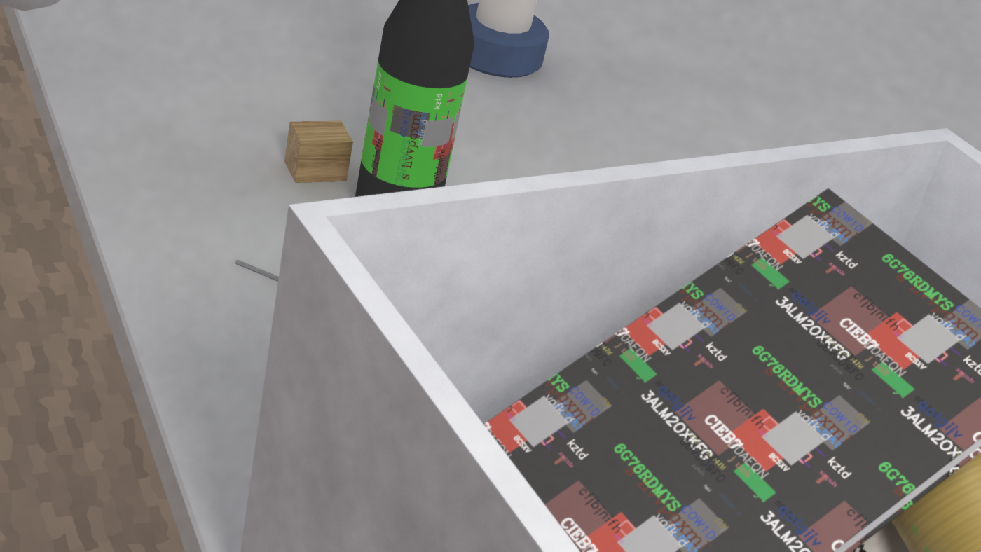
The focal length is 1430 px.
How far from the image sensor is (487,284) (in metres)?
0.639

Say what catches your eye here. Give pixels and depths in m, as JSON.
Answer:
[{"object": "block", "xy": [318, 151], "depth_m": 1.002}]

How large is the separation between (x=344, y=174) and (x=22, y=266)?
101.4 cm

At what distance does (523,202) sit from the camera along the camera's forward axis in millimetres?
620

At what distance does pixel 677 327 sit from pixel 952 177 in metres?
0.256

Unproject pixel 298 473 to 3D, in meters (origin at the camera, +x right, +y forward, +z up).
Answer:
(-0.081, 0.600, -0.083)

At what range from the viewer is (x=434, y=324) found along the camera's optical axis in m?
0.637

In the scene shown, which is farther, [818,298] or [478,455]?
[818,298]

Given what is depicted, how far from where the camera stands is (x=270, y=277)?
0.907m

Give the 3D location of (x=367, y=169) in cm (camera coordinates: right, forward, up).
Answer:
(-8.3, 96.5, 7.2)

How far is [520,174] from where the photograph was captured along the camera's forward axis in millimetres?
1085

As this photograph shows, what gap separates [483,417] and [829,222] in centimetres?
19.8

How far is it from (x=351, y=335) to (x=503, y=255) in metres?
0.117

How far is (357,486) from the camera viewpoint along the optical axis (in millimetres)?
551

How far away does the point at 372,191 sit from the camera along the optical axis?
3.173 ft

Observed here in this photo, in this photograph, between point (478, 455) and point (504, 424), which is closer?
point (478, 455)

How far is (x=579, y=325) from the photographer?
0.687m

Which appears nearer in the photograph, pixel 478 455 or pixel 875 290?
pixel 478 455
